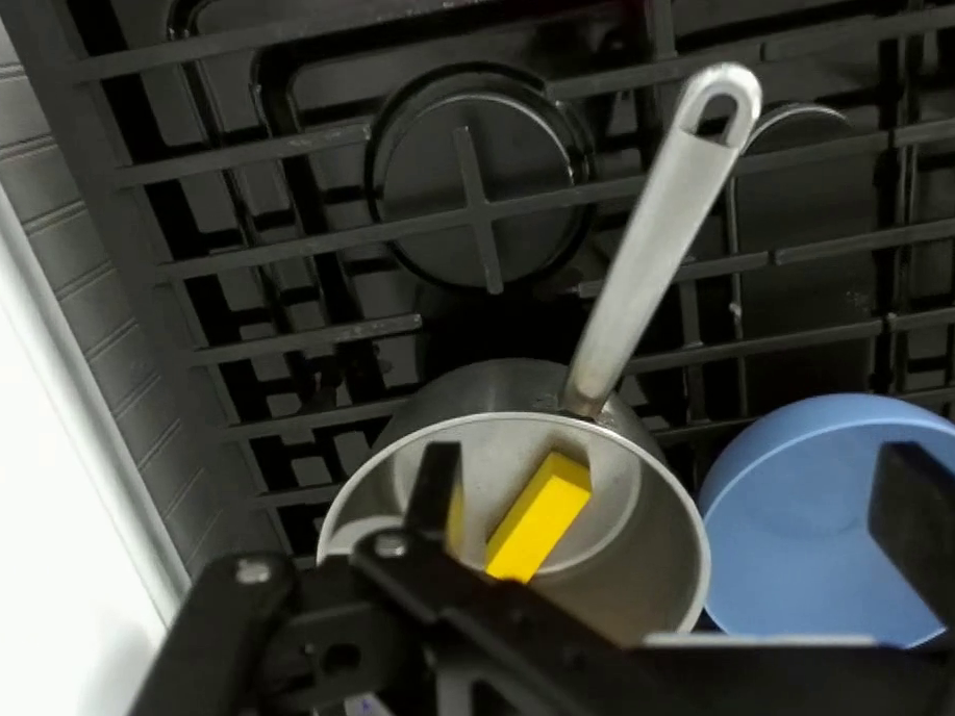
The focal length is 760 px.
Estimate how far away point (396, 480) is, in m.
0.46
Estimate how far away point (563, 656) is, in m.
0.09
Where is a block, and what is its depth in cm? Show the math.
Location: (542, 515)
Edges: (513, 503), (561, 537)
Apparent size = √((561 - 513)² + (537 - 503)²) = 59 px
Real size ≈ 3.4 cm
Distance = focal length × real size / apparent size = 760 × 3.4 / 59 = 43.8 cm
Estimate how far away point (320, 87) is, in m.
0.41
